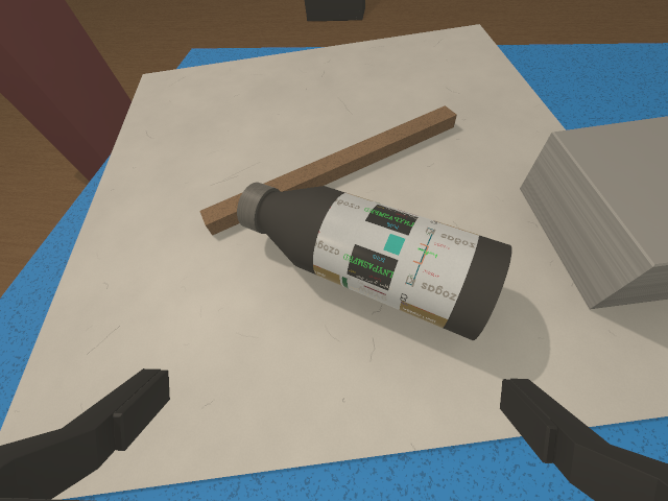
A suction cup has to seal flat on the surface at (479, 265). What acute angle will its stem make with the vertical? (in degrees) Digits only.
9
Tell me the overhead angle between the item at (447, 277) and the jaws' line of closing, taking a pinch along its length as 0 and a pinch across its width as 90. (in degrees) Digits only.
26
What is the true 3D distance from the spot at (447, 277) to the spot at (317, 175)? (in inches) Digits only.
5.1
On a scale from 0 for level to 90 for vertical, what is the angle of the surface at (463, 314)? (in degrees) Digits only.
63
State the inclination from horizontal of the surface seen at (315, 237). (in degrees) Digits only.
41
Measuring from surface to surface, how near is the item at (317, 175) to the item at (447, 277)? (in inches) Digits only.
0.3
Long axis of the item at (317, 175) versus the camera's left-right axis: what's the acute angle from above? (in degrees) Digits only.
28
